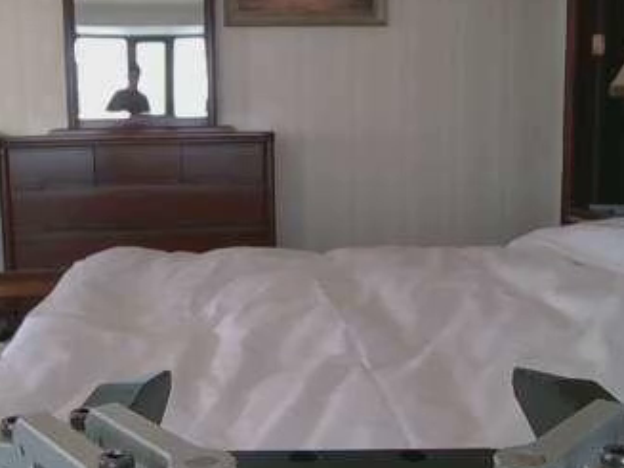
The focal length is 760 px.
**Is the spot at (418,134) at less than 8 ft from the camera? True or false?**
False.

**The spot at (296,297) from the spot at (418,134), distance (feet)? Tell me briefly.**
9.0 ft or so.

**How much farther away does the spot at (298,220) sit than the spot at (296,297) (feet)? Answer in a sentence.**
My estimate is 8.4 ft.

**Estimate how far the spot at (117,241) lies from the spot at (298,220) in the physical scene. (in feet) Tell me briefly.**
approx 3.2 ft

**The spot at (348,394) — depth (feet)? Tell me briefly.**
Depth: 2.7 ft.

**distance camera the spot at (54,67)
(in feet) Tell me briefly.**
11.6 ft from the camera.

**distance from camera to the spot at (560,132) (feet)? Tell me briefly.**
13.0 ft or so.

